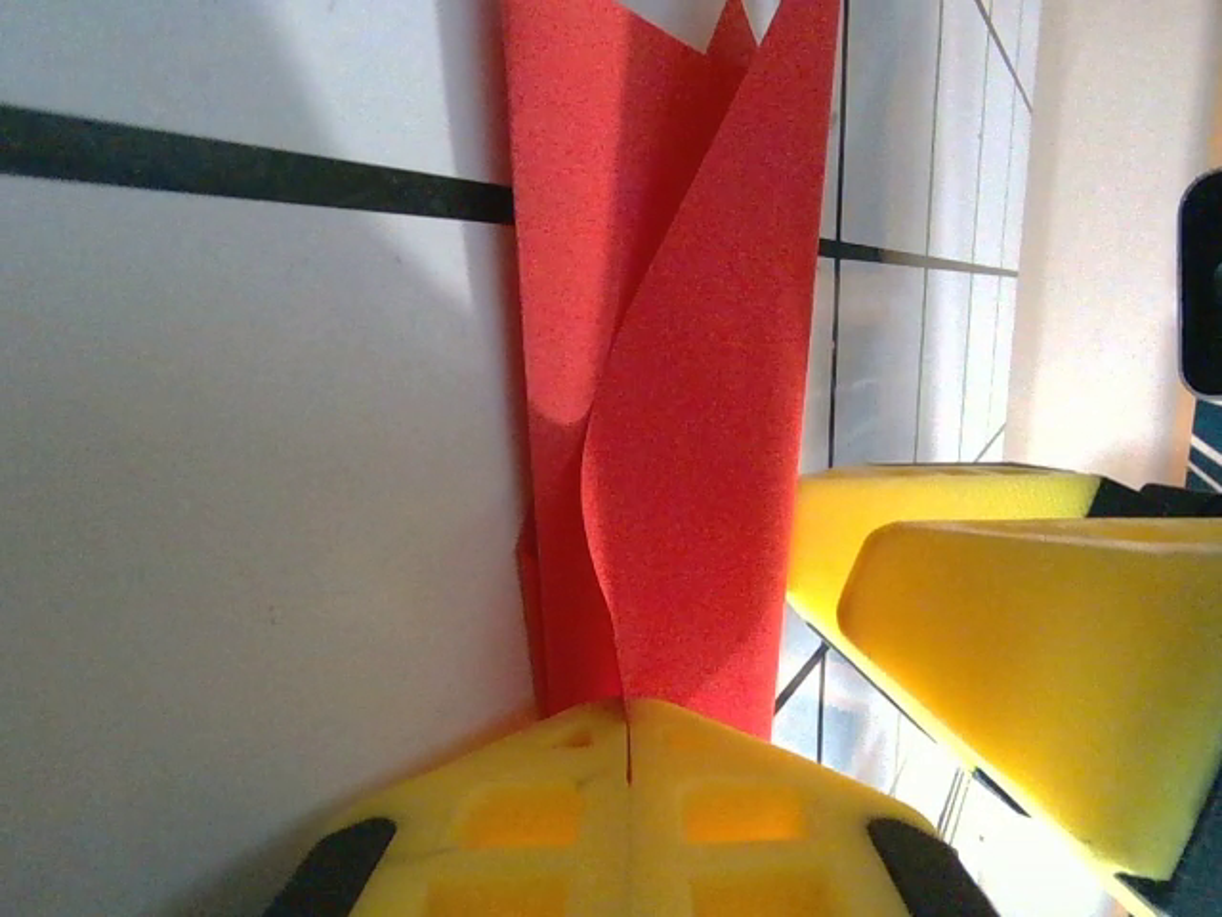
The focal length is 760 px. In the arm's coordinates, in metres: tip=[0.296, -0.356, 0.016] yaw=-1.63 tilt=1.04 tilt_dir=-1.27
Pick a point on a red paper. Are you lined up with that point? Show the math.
Red paper: at (669, 170)
Spot straight below the gripper: (560, 719)
Error right in the picture: about 0.014 m
Error up in the picture: about 0.070 m
Picture right, in the arm's axes = (cos(yaw), sin(yaw)) = (cos(-1.63), sin(-1.63)) = (-0.059, -0.998)
Picture up, in the arm's axes = (-sin(yaw), cos(yaw)) = (0.998, -0.059)
Move = error right * picture right + error up * picture up = 0.014 * (-0.059, -0.998) + 0.070 * (0.998, -0.059) = (0.069, -0.018) m
Goal = tip + move = (0.296, -0.356) + (0.069, -0.018) = (0.365, -0.374) m
Length of the move = sqrt(0.069^2 + (-0.018)^2) = 0.071 m
Lined up (within 0.02 m)? 0.071 >= 0.02, so no
